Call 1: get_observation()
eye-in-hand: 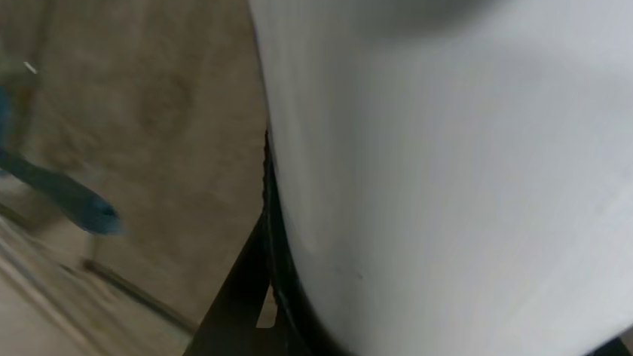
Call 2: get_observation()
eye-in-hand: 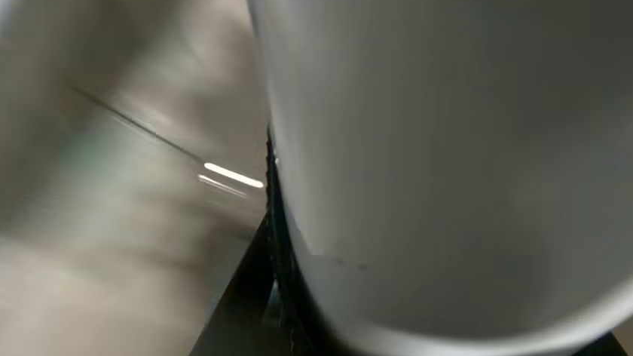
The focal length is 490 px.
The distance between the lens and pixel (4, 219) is 47.1 cm.
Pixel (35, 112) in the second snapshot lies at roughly 50.9 cm from the camera.
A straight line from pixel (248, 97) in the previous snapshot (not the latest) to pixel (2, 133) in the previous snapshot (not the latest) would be 57.9 cm long.
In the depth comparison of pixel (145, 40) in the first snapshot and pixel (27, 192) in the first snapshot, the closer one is pixel (27, 192) in the first snapshot.
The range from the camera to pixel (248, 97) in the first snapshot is 106.5 cm.
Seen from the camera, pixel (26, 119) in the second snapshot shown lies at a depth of 50.6 cm.
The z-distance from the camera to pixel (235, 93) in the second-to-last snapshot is 103.3 cm.
